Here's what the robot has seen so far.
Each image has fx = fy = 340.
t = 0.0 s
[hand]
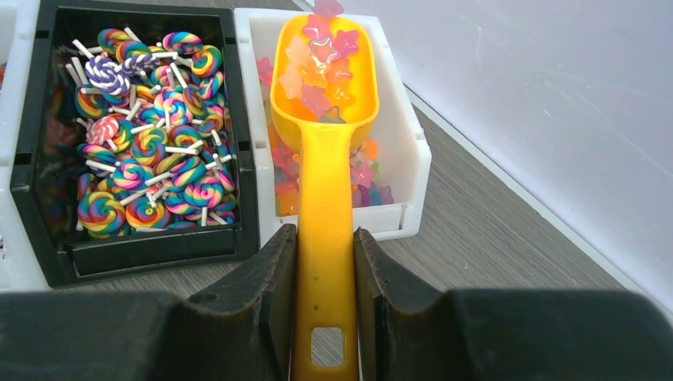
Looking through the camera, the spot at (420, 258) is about 29 centimeters away.
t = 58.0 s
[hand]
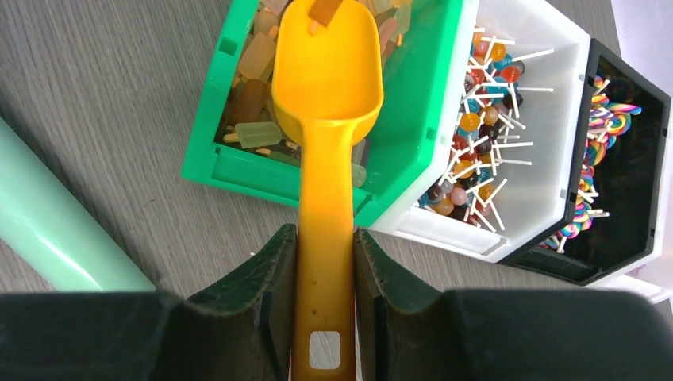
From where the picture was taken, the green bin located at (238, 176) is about 18 centimeters away.
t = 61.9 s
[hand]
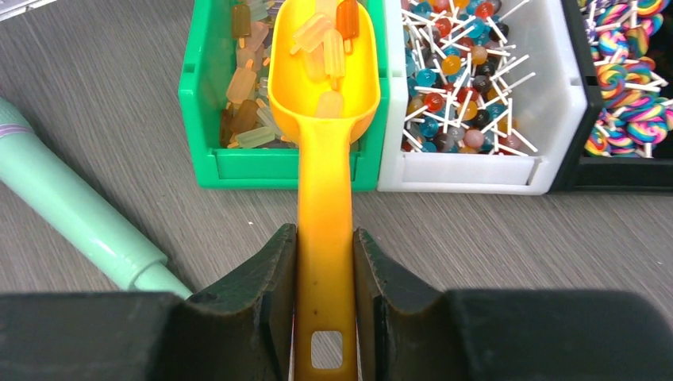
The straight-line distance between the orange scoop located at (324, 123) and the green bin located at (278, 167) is 8 centimeters.
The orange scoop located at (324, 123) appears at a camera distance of 16 centimeters.
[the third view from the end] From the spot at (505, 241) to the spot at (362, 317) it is 27 centimeters.
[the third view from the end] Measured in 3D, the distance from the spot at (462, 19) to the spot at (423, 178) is 18 centimeters.
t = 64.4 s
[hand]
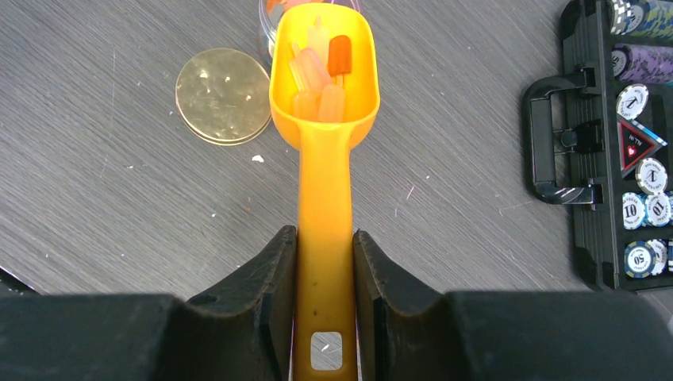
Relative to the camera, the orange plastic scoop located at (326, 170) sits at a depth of 15 centimeters.
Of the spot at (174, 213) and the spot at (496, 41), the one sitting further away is the spot at (496, 41).
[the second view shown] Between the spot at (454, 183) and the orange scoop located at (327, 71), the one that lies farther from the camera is the spot at (454, 183).
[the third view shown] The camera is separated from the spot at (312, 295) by 12 centimeters.
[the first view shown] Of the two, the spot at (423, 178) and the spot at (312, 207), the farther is the spot at (423, 178).
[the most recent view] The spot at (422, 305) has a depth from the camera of 7 centimeters.
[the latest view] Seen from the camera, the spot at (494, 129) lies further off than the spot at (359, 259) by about 27 centimeters.
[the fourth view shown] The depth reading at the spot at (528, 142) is 38 centimeters.
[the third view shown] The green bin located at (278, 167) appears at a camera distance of 23 centimeters.
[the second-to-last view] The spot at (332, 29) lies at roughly 20 centimeters from the camera.
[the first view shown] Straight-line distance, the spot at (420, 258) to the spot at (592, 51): 21 centimeters.
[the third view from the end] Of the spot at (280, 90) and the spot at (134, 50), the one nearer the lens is the spot at (280, 90).
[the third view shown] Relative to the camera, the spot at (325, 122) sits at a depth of 16 centimeters.
